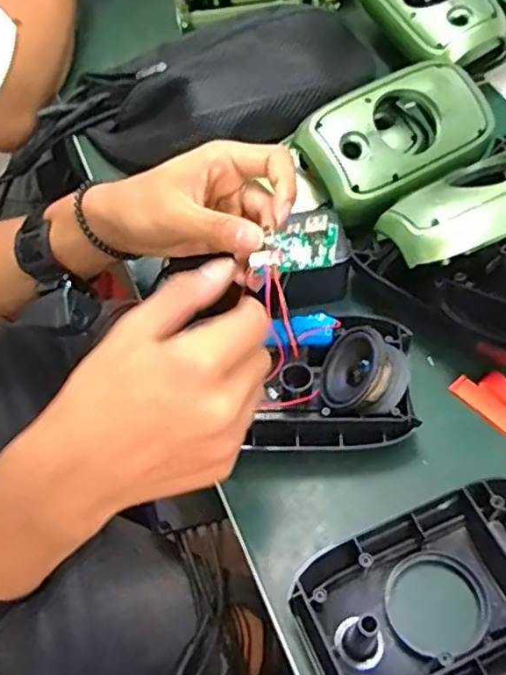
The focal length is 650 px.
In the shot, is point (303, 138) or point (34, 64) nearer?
point (303, 138)

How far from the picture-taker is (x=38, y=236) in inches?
19.40

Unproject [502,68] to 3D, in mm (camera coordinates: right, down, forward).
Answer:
(247, -264, 651)

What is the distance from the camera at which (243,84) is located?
568 millimetres

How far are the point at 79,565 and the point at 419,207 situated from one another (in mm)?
427

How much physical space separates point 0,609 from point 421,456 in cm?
27.2

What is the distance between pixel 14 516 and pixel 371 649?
0.678 ft

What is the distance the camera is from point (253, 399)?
13.04 inches

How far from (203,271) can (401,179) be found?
0.223m

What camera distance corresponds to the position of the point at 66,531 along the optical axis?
0.311 meters

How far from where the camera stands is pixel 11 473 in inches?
12.08

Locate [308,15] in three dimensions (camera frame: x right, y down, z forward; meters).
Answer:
(0.051, -0.294, 0.613)

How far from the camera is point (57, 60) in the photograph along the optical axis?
0.643 meters

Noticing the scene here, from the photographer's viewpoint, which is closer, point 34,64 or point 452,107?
point 452,107

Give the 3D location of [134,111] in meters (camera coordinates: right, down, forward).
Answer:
(-0.106, -0.201, 0.593)

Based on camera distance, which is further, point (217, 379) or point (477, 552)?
point (477, 552)

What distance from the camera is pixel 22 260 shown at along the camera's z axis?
1.645 ft

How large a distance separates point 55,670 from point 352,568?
0.278m

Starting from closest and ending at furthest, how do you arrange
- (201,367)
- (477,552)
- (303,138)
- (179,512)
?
(201,367), (477,552), (303,138), (179,512)

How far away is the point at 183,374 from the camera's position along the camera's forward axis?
0.953 feet

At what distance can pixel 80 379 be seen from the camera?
319 mm

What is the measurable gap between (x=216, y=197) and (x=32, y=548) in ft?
0.796

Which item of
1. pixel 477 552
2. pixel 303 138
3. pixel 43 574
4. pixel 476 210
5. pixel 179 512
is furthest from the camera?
pixel 179 512
